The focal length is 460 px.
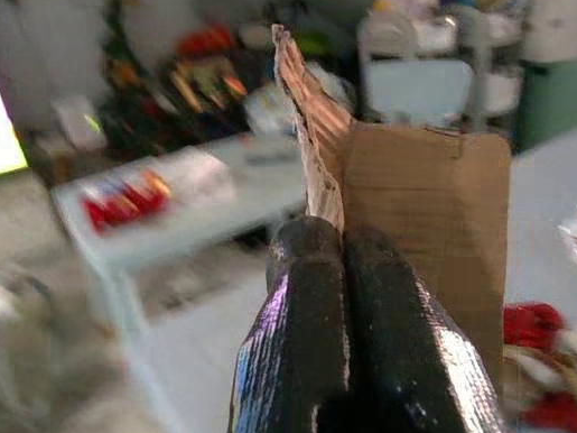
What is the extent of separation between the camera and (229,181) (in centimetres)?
113.7

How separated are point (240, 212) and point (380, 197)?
0.877 m

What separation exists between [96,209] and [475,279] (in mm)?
952

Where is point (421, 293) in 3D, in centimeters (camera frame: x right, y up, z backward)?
(2.0, -1.2, -6.9)

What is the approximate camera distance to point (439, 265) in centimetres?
13.2

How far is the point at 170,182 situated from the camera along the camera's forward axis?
45.07 inches

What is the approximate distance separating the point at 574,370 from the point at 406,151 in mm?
122

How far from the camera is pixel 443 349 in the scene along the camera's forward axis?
61 millimetres

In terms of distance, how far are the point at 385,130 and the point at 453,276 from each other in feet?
0.160

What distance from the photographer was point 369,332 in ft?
0.210

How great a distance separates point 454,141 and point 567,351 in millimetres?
118

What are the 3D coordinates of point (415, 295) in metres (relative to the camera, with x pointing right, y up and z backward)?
(0.019, -0.012, -0.067)

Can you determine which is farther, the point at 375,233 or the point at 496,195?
the point at 496,195

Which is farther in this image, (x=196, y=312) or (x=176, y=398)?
(x=196, y=312)

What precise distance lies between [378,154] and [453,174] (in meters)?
0.024

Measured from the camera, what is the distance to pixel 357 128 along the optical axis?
14.1cm

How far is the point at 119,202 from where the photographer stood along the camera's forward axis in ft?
3.184

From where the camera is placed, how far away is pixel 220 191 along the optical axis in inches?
43.18

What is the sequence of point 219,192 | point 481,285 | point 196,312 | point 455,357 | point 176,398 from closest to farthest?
point 455,357
point 481,285
point 176,398
point 196,312
point 219,192

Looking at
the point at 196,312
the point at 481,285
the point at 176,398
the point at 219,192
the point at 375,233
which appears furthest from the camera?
the point at 219,192

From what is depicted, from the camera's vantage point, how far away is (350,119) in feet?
0.465

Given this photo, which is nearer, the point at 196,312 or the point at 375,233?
the point at 375,233

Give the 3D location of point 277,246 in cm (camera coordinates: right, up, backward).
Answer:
(-0.2, -0.6, -9.8)
